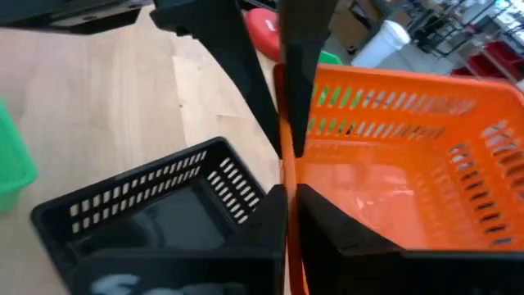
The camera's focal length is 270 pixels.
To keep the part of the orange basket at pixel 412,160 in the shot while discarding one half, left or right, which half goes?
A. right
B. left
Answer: B.
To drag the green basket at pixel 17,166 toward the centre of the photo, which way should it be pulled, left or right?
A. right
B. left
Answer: A.
